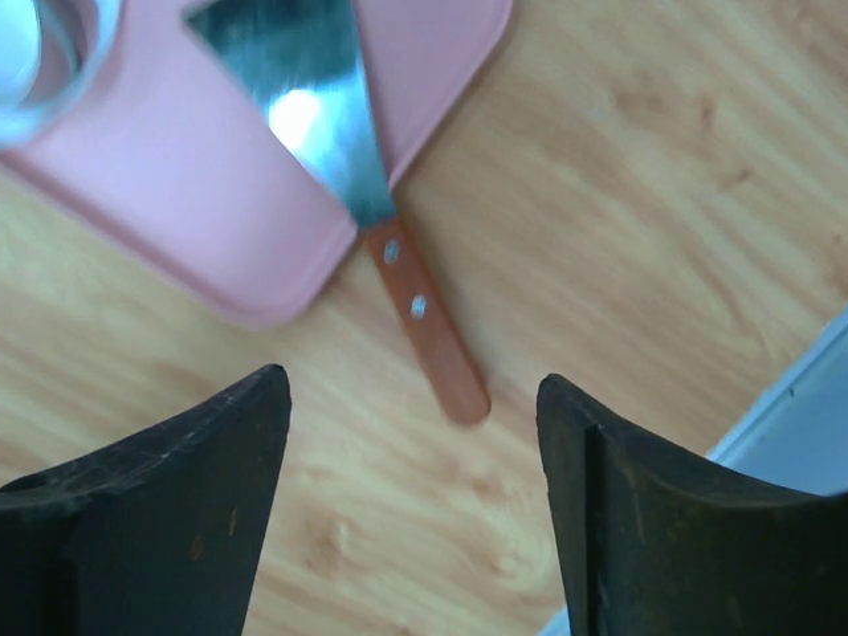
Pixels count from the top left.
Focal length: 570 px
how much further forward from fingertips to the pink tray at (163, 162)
6.0 in.
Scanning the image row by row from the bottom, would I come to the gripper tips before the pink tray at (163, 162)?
Yep.
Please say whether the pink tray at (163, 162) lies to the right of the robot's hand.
Nope.
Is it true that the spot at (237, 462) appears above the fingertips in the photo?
Nope.
